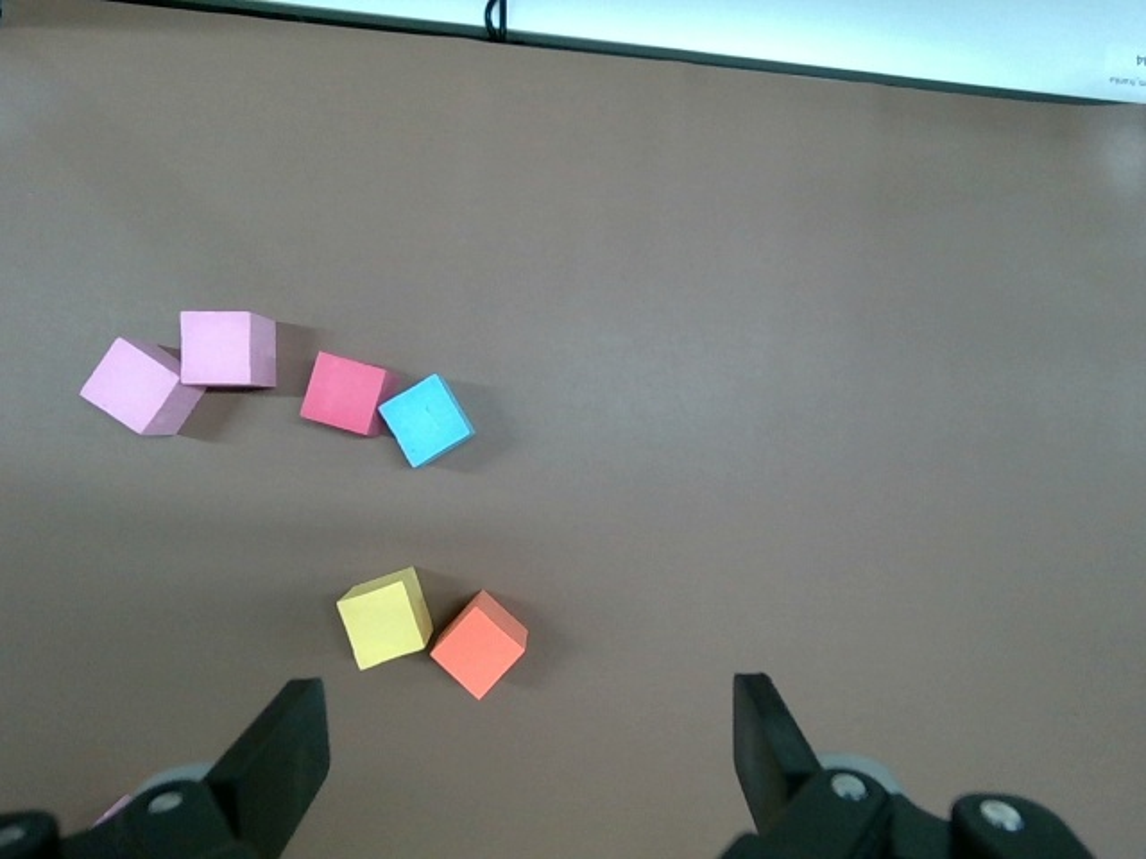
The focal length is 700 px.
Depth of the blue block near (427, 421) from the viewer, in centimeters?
Estimated at 60.0 centimeters.

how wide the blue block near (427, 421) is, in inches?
That'd be about 2.4 inches.

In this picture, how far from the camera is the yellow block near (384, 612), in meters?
Around 0.594 meters.

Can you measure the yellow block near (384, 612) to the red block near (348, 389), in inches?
Best guess: 7.7 inches.

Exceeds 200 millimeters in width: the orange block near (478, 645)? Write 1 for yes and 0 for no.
0

